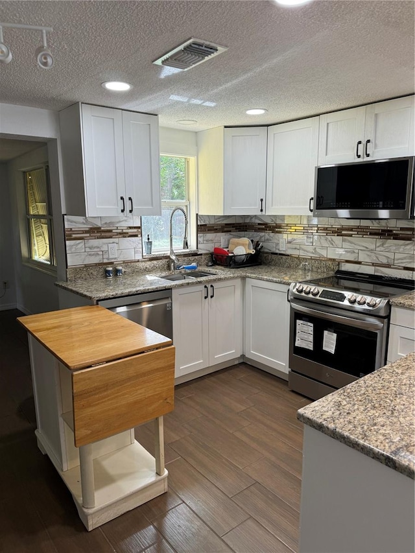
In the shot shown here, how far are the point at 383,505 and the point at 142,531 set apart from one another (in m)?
1.34

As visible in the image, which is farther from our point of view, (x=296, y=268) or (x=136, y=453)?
(x=296, y=268)

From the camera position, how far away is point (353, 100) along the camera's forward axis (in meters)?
2.82

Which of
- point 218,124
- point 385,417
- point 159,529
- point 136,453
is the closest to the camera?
point 385,417

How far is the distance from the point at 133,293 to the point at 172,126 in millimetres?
1789

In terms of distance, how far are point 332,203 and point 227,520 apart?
2328 millimetres

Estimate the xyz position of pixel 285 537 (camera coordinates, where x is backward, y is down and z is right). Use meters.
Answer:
(-1.83, 1.23, 0.37)

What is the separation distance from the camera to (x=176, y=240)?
414 cm

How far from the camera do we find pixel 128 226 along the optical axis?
367 cm

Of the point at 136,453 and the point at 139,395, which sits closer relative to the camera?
the point at 139,395

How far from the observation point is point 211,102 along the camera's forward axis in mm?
2879

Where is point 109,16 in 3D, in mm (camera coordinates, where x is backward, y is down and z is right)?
(-1553, -1041, -391)

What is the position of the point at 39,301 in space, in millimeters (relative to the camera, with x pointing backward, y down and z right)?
(-4910, 312, -2122)

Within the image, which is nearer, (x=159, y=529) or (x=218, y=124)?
(x=159, y=529)

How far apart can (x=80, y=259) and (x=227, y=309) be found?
4.61 ft

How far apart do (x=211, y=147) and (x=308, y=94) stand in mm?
1365

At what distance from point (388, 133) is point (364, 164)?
26 cm

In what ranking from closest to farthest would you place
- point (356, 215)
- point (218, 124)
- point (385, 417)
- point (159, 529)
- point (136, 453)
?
point (385, 417) → point (159, 529) → point (136, 453) → point (356, 215) → point (218, 124)

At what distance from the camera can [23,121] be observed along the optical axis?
3.03 meters

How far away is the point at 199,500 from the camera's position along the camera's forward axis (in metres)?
2.08

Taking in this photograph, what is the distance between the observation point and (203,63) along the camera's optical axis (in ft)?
6.87

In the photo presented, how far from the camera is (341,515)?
43.0 inches

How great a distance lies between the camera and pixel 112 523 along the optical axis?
194 cm
